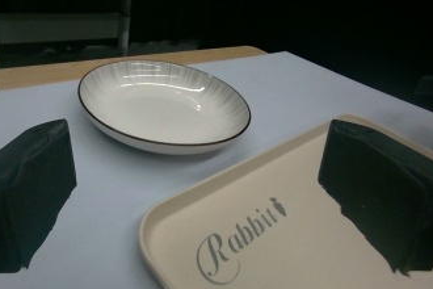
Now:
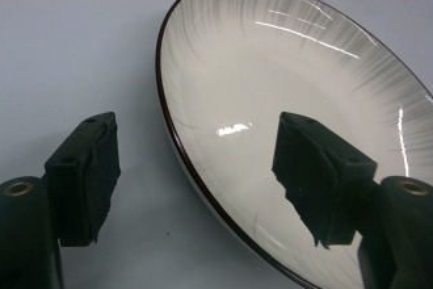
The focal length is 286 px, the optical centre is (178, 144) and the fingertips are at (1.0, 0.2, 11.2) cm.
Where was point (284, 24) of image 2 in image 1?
[154, 80]
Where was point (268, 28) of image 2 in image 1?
[146, 83]
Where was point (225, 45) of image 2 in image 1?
[122, 95]
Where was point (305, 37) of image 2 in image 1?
[166, 85]
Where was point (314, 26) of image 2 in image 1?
[170, 77]
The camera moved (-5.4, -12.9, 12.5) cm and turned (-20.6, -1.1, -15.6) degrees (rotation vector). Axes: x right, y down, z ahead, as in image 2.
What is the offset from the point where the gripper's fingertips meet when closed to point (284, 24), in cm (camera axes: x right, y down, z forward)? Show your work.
In image 1: (154, 80)
Lens distortion: small
Corrected for the turn = (154, 80) rotated by (20.6, 1.1, 15.6) degrees = (193, -46)
Disparity in x = 193 - 284 = -91 px
Pixels from centre = 193 - 178 = 15 px
Depth = (focal length * move right - pixels from centre * move ahead) / disparity = (286 * (-5.4) - 15 * 12.5) / (-91) = (-1544.4 - 187.5) / (-91) = -1731.9 / (-91) = 19.0 cm
Right of the camera = (x - centre x) * depth / focal length = (284 - 178) * 19.0 / 286 = 7.0 cm
Down from the camera = (y - centre y) * depth / focal length = (24 - 144) * 19.0 / 286 = -8.0 cm
Offset = (right, down, depth) - fingertips = (7.0, -8.0, 19.0) - (1.0, 0.2, 11.2) = (6.0, -8.2, 7.8) cm
Between the fingers? no
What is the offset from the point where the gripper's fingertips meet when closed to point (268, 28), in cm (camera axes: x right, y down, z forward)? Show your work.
In image 1: (146, 83)
Lens distortion: small
Corrected for the turn = (146, 83) rotated by (20.6, 1.1, 15.6) degrees = (183, -45)
Disparity in x = 183 - 268 = -85 px
Pixels from centre = 183 - 178 = 5 px
Depth = (focal length * move right - pixels from centre * move ahead) / disparity = (286 * (-5.4) - 5 * 12.5) / (-85) = (-1544.4 - 62.5) / (-85) = -1606.9 / (-85) = 18.9 cm
Right of the camera = (x - centre x) * depth / focal length = (268 - 178) * 18.9 / 286 = 5.9 cm
Down from the camera = (y - centre y) * depth / focal length = (28 - 144) * 18.9 / 286 = -7.7 cm
Offset = (right, down, depth) - fingertips = (5.9, -7.7, 18.9) - (1.0, 0.2, 11.2) = (4.9, -7.9, 7.7) cm
Between the fingers? no
